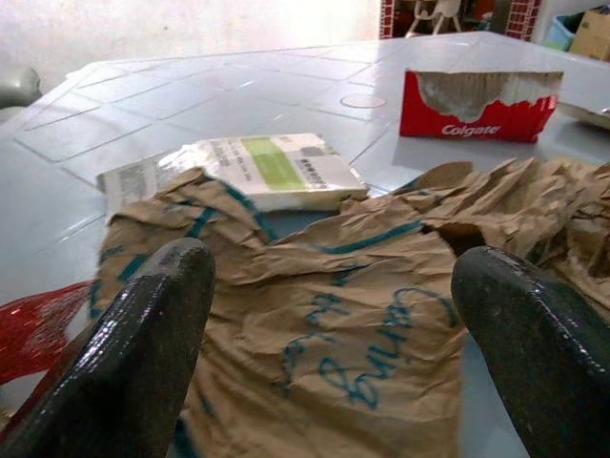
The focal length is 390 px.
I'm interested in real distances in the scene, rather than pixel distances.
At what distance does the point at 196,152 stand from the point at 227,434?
184 mm

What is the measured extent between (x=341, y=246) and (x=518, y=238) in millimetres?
68

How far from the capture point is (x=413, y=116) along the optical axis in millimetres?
308

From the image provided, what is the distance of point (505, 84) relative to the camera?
0.281 metres

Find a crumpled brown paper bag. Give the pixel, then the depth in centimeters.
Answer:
[335,324], 11.3 centimeters

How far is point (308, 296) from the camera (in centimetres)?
12.3

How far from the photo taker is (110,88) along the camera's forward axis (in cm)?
48.0

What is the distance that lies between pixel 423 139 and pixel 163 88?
1.083ft

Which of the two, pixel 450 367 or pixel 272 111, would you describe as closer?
pixel 450 367

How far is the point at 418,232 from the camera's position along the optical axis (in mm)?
148

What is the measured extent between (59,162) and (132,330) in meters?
0.290

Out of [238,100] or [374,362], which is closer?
[374,362]

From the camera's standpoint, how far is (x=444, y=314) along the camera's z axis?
0.111 meters

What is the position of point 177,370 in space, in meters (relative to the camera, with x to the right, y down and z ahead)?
(-0.025, 0.028, 0.075)

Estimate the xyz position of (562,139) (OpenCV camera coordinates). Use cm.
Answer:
(19.7, -6.8, 29.5)

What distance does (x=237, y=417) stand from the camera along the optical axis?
101 mm

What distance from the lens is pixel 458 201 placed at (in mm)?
188

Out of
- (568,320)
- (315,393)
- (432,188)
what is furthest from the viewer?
(432,188)
